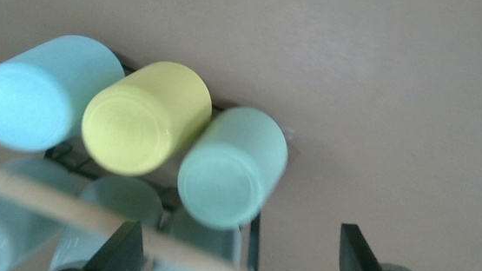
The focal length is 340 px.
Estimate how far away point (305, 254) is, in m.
0.394
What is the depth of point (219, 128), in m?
0.252
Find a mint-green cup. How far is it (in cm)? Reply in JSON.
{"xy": [235, 164], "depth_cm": 21.7}
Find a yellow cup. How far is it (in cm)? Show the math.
Pixel: (142, 116)
Edges: (118, 81), (174, 154)
Size in the image = √((174 − 118)² + (154 − 81)²) = 92 px
True size ≈ 6.0 cm
Distance from the camera = focal length × true size ÷ size in the image = 340 × 6.0 ÷ 92 = 22.2 cm
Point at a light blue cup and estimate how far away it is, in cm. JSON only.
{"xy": [40, 90], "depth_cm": 19.9}
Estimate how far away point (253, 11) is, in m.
0.353
